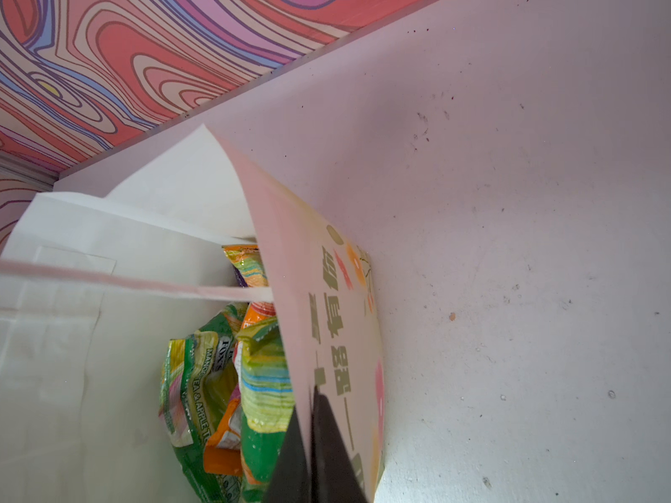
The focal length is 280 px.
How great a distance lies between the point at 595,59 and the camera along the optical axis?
0.318 metres

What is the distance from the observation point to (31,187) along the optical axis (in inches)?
24.03

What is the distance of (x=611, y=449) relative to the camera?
0.821ft

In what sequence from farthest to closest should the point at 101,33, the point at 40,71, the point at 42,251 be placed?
the point at 40,71 > the point at 101,33 > the point at 42,251

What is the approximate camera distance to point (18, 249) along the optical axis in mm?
130

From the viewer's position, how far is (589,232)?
28.6cm

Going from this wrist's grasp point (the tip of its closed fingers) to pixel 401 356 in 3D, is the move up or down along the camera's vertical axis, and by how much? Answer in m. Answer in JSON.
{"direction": "down", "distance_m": 0.054}

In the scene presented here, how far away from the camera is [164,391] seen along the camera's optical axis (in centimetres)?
17.9

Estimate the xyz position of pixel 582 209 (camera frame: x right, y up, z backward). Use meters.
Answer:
(0.231, 0.037, -0.292)

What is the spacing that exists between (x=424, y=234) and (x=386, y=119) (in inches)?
6.12

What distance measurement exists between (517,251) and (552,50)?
0.216m

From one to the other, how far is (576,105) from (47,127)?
2.833ft

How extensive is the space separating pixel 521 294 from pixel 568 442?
0.383ft

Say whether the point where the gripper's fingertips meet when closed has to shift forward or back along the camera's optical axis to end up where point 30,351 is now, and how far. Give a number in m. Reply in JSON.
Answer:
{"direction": "forward", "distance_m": 0.044}

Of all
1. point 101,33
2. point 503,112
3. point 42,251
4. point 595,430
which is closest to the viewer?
point 42,251

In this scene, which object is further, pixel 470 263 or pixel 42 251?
pixel 470 263

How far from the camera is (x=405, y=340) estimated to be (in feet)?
1.010

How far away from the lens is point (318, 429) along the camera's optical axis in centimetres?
7.6

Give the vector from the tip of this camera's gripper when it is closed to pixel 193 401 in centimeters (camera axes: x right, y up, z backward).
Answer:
(-8.6, -4.6, -9.0)

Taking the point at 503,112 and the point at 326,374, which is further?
the point at 503,112

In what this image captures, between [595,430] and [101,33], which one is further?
[101,33]

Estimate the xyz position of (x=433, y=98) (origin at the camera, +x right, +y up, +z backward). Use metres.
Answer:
(0.119, 0.177, -0.363)

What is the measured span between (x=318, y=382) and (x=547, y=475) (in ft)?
0.931

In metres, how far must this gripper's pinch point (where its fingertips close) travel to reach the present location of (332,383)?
0.013

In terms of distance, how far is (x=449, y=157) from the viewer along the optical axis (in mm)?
340

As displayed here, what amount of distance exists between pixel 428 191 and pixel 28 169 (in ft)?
2.881

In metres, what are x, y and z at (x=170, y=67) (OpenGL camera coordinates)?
(-0.282, 0.293, -0.453)
